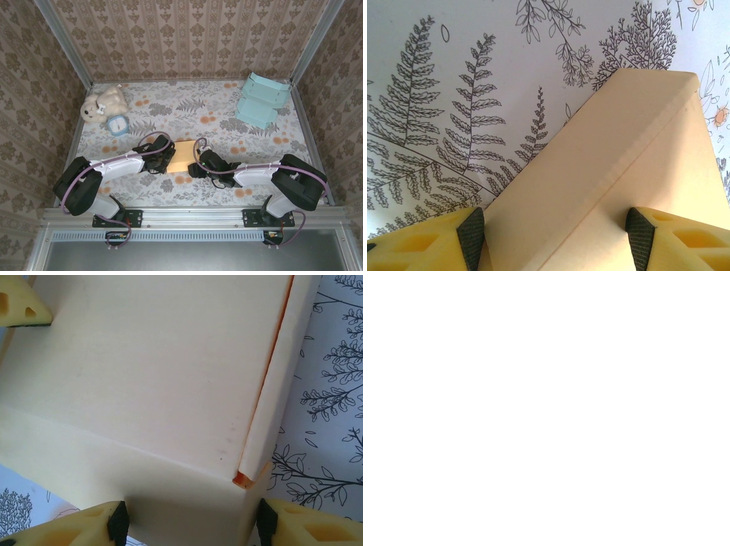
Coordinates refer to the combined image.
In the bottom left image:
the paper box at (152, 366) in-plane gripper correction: Left 1 in, up 2 in
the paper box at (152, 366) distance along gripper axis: 1 in
